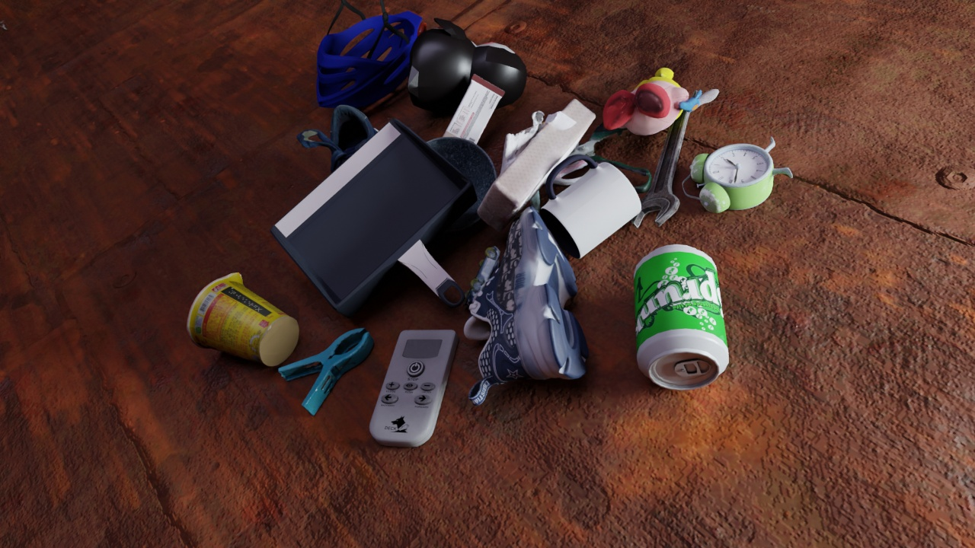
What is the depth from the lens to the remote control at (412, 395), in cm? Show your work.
Edge pixels: (428, 330), (396, 446)
Real size across the line of sight ≈ 13.9 cm
Size in pixels = √((428 - 396)² + (446 - 330)²) = 120 px
Focal length ≈ 700 px
Depth = focal length × real size / size in pixels = 700 × 13.9 / 120 = 81.1 cm
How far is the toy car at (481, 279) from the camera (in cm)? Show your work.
Edge pixels: (496, 246), (470, 304)
Real size across the line of sight ≈ 7.9 cm
Size in pixels = √((496 - 470)² + (304 - 246)²) = 64 px
Depth = focal length × real size / size in pixels = 700 × 7.9 / 64 = 86.4 cm
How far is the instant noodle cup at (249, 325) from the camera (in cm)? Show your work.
Edge pixels: (199, 292), (284, 361)
Real size across the line of sight ≈ 14.2 cm
Size in pixels = √((284 - 199)² + (361 - 292)²) = 109 px
Depth = focal length × real size / size in pixels = 700 × 14.2 / 109 = 91.2 cm
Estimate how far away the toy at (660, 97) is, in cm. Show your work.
Edge pixels: (603, 125), (718, 90)
Real size across the line of sight ≈ 16.4 cm
Size in pixels = √((718 - 603)² + (125 - 90)²) = 120 px
Depth = focal length × real size / size in pixels = 700 × 16.4 / 120 = 95.7 cm
